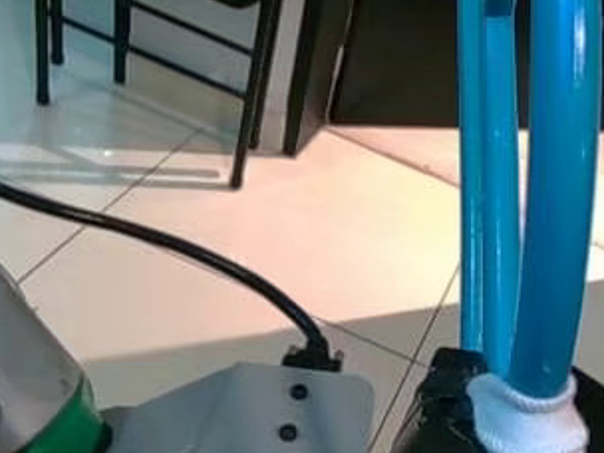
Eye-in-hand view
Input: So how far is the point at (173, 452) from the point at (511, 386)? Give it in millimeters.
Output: ~184 mm
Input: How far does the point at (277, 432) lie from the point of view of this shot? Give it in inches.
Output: Depth: 9.1 in.
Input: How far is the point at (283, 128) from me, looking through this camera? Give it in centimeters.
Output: 136.6 cm, roughly.
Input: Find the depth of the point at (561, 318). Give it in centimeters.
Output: 6.5 cm.
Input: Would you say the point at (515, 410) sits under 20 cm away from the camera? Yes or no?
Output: yes
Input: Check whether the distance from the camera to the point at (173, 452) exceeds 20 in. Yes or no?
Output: no
